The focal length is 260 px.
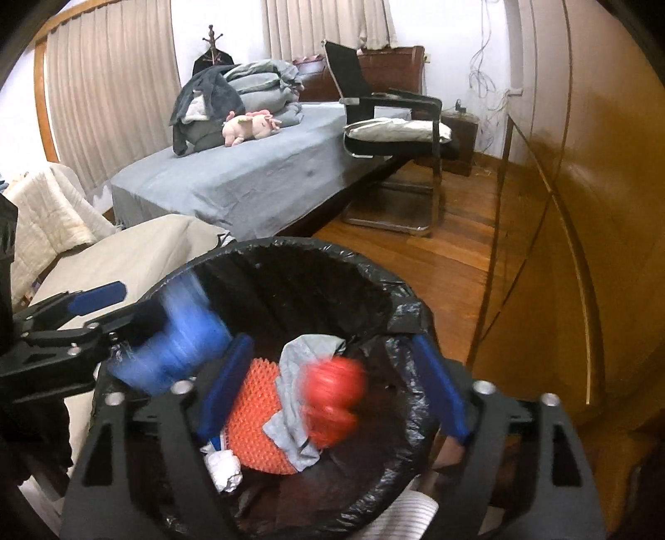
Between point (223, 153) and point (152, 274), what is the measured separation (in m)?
0.857

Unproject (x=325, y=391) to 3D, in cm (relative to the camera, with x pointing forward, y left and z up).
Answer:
(18.5, 0.7, -9.3)

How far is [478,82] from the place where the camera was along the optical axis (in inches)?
53.83

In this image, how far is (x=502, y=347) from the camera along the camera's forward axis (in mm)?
364

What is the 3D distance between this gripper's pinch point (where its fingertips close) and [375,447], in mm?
93

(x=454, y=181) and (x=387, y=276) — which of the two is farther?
(x=454, y=181)

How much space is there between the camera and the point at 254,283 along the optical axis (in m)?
0.315

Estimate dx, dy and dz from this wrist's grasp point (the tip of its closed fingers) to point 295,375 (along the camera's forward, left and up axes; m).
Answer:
(0.128, 0.042, -0.074)

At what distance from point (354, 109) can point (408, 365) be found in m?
1.150

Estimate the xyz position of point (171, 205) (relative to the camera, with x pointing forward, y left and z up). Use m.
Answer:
(0.680, 0.522, 0.215)

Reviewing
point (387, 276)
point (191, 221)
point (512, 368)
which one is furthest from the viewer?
point (191, 221)

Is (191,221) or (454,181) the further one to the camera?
(454,181)

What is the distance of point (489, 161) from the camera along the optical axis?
1.732 metres

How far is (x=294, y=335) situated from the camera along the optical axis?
33.0 centimetres

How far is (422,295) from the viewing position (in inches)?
35.56

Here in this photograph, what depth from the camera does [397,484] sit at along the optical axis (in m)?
0.113

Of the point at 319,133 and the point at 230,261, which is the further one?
the point at 319,133

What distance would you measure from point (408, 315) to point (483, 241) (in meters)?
1.149

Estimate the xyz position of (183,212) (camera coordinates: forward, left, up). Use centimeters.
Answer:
(64.0, 44.1, 17.5)

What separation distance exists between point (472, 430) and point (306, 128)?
136.3 cm

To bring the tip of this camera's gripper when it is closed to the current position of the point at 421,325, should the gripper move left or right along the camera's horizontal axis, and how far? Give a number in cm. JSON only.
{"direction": "right", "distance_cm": 6.6}

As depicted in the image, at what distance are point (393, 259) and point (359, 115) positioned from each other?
711mm

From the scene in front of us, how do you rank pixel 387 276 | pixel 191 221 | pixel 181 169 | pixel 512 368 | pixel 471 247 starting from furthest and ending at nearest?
pixel 471 247
pixel 181 169
pixel 191 221
pixel 512 368
pixel 387 276

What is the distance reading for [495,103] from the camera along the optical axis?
1.389 metres

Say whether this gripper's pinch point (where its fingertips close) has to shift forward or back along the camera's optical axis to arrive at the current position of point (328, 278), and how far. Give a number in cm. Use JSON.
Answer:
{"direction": "forward", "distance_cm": 15.9}

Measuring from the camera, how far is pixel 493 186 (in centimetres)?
158.5

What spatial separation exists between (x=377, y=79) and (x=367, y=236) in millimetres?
1659
